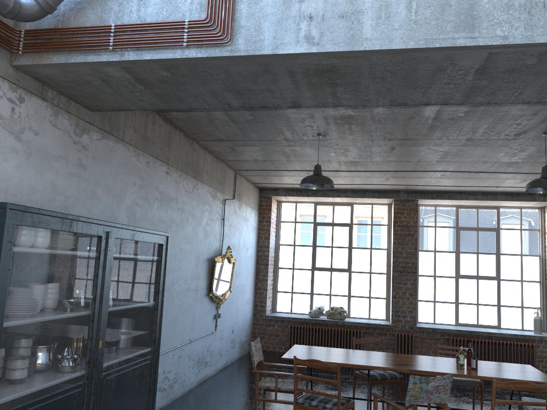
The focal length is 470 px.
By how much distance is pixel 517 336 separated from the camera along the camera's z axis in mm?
10106

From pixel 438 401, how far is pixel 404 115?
10.6 feet

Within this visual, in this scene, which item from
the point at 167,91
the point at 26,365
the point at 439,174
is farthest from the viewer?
the point at 439,174

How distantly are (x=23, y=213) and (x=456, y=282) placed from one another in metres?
10.4

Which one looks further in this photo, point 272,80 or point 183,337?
point 183,337

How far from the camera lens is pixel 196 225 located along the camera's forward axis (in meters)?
7.59

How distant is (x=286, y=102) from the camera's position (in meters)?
4.16

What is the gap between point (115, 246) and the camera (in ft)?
13.6

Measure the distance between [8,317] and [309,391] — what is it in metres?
3.43

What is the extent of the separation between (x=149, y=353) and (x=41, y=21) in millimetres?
3197

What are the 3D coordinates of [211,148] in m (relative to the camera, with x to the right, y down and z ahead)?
(-1.04, -0.94, 7.94)

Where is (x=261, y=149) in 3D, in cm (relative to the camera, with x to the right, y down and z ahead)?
(-20, -91, 783)

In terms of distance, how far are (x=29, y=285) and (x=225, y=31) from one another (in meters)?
2.15

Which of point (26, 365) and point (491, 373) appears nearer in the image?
point (26, 365)

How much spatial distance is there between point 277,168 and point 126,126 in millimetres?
4309

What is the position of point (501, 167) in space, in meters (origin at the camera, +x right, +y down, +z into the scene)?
(3.95, -0.64, 8.22)

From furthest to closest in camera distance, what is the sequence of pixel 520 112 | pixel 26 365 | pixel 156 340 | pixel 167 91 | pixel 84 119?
pixel 520 112, pixel 156 340, pixel 84 119, pixel 167 91, pixel 26 365

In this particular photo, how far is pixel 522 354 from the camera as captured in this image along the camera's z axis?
9.94 metres

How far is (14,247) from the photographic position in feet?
9.76

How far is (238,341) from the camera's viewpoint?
10151 millimetres

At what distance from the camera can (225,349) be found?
9265 mm

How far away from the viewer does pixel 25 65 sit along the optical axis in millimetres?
3642

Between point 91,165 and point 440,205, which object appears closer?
point 91,165
